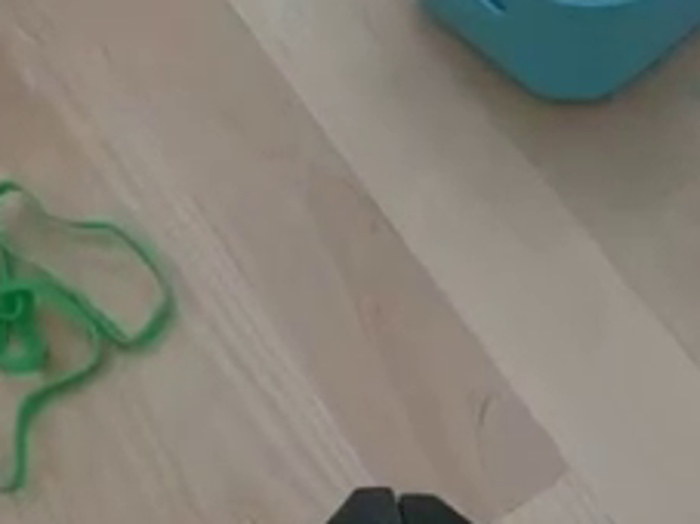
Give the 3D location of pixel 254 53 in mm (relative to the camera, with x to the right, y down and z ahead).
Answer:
(-33, -70, 347)

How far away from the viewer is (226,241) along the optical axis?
31.6cm

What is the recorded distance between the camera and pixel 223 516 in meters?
0.277

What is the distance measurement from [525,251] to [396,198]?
0.044m

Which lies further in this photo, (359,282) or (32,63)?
(32,63)

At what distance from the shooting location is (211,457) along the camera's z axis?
0.934 feet

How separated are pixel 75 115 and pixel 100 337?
0.085 m

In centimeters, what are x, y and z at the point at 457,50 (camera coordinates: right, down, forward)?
(3.5, -6.9, 33.9)

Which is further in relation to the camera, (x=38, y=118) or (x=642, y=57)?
(x=38, y=118)

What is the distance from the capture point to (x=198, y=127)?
0.336m

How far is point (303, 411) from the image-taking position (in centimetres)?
28.8

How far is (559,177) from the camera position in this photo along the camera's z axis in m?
0.314

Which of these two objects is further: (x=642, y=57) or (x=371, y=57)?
(x=371, y=57)

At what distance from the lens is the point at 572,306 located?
0.295m

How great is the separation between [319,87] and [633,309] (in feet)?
0.411

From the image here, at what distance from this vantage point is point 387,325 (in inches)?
11.73

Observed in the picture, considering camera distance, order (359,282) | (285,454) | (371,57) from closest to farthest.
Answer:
(285,454) → (359,282) → (371,57)

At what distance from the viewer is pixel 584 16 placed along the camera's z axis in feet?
0.893

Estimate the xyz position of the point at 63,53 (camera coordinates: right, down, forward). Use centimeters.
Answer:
(-10.2, -7.3, 35.6)

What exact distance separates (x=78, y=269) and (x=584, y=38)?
16.7 centimetres

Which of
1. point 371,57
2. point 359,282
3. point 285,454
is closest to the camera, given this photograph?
point 285,454

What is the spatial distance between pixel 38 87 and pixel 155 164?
2.22 inches

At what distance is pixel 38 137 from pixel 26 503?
0.419 feet
